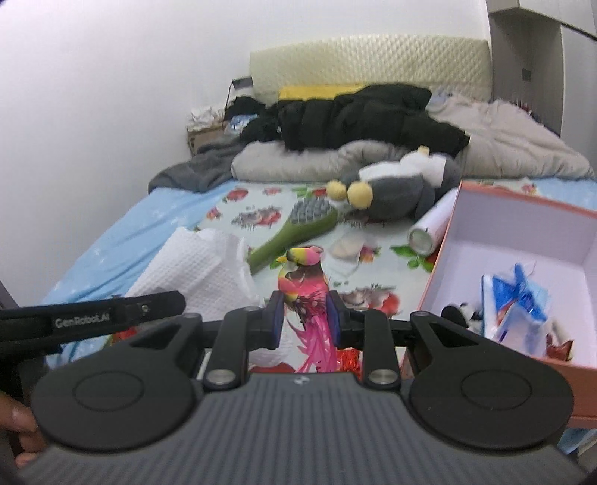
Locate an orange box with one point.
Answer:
[440,276]

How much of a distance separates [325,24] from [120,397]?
7.478 feet

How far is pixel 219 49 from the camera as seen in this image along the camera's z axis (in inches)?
73.88

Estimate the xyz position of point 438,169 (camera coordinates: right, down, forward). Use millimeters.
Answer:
(302, -142, 555)

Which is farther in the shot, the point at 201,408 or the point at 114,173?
the point at 114,173

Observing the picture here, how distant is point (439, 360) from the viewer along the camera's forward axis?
0.208ft

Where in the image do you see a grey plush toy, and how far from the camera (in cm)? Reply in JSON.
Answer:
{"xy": [403, 190], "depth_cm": 50.9}

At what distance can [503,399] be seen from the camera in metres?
0.043

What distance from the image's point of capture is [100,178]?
1.208 m

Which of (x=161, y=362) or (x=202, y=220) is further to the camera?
(x=202, y=220)

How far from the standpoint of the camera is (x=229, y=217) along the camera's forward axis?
2.291 ft

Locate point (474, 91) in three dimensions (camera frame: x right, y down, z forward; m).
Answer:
(1.272, -1.050, 1.564)

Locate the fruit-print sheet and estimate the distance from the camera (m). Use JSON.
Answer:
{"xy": [258, 216], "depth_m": 0.689}

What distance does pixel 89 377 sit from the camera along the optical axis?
4.8 centimetres

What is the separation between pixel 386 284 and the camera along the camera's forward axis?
0.437m

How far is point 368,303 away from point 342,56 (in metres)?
1.930

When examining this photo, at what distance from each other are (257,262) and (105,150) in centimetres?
134.2

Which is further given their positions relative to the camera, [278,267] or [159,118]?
[159,118]

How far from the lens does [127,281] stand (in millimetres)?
524

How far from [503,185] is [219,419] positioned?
0.857 metres
